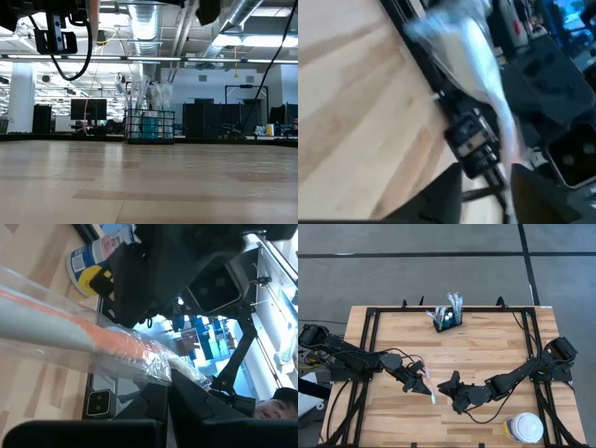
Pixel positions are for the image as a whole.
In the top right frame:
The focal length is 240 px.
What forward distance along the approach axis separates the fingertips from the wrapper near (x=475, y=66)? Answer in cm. 1.4 cm ahead.
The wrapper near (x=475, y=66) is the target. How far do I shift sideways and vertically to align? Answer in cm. Move 0.6 cm left and 4.6 cm up.
